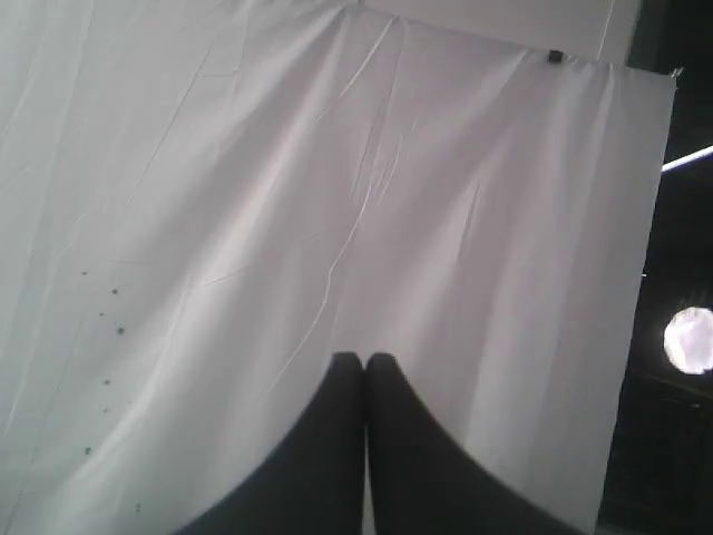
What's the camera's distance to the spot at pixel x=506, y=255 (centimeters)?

approximately 74.8 centimeters

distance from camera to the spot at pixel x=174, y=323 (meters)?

approximately 0.744 meters

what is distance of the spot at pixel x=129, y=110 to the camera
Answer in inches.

approximately 30.7 inches

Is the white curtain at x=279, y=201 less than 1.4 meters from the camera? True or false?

true

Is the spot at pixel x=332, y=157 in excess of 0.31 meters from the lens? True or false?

true

